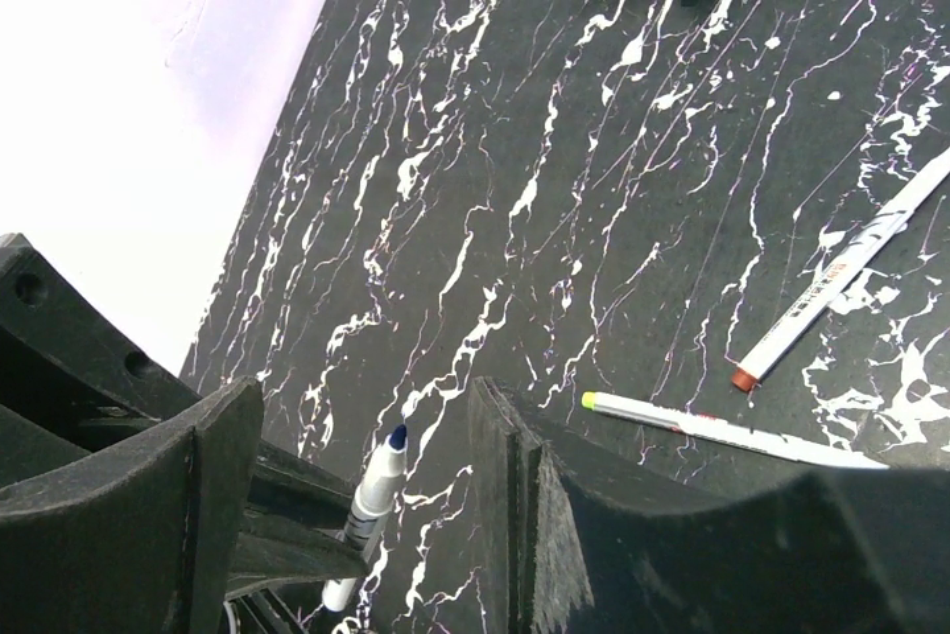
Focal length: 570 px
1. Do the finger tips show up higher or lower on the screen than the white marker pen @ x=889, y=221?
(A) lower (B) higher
A
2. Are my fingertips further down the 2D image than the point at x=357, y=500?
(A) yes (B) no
B
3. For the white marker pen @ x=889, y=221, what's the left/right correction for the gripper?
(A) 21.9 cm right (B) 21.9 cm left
A
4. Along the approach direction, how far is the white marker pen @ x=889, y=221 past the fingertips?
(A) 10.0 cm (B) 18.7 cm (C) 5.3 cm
A
